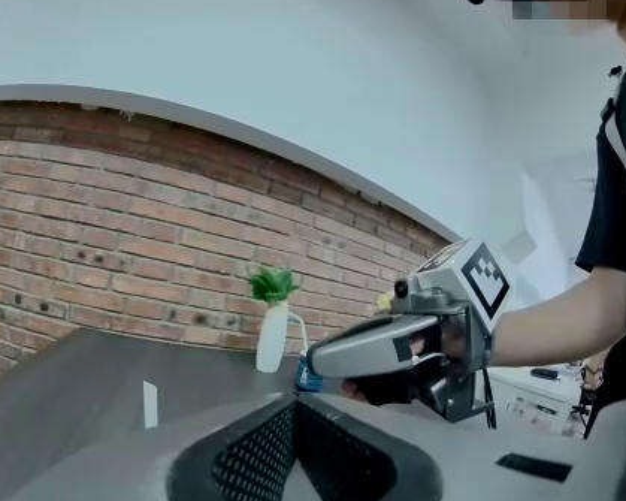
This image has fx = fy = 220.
measured depth of the point at (x=408, y=257) - 1095 mm
distance camera to the point at (x=289, y=262) - 800 mm
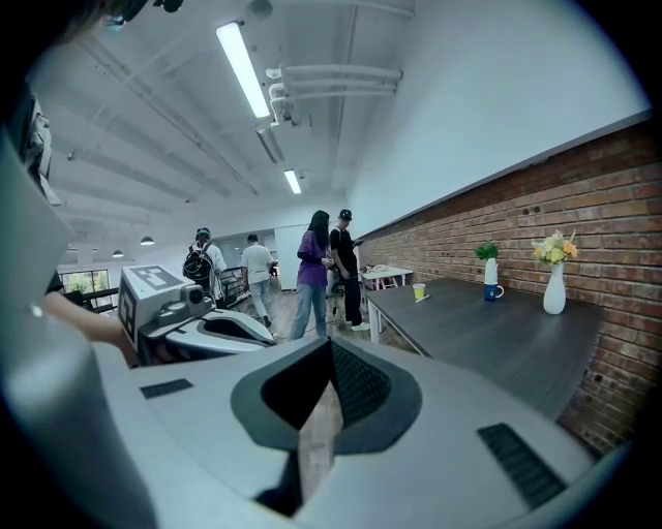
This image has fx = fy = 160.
measured depth of the point at (x=316, y=282) - 1702 mm
distance camera to the point at (x=459, y=341) - 404 mm
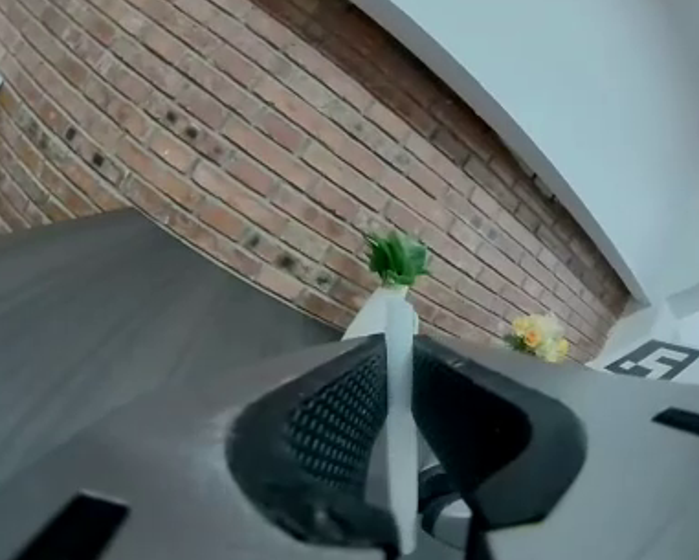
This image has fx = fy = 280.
measured depth of the point at (x=567, y=169) - 582 mm
distance camera to the point at (x=586, y=272) - 920 mm
